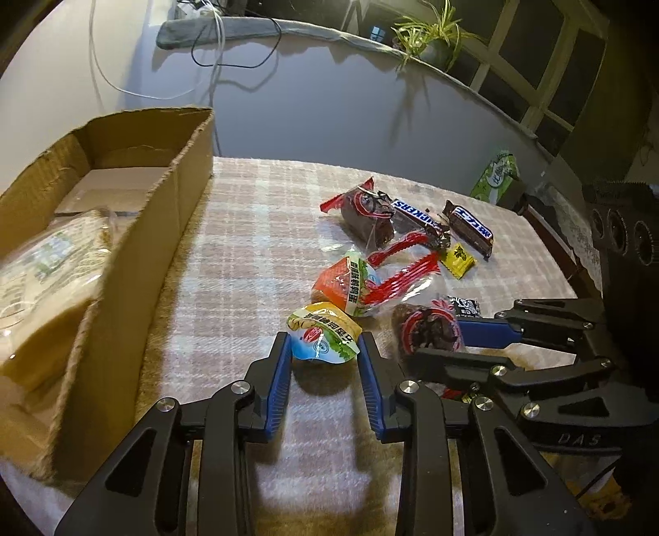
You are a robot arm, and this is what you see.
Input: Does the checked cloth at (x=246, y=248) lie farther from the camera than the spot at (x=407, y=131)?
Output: no
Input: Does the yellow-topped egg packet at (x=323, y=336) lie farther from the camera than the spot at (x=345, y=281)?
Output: no
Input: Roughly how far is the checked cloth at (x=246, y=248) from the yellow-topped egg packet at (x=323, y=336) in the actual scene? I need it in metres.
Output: 0.089 m
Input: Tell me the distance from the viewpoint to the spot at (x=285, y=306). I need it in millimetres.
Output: 147 mm
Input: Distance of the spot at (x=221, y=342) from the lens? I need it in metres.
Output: 0.123 m
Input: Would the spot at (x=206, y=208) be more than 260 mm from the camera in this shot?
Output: no
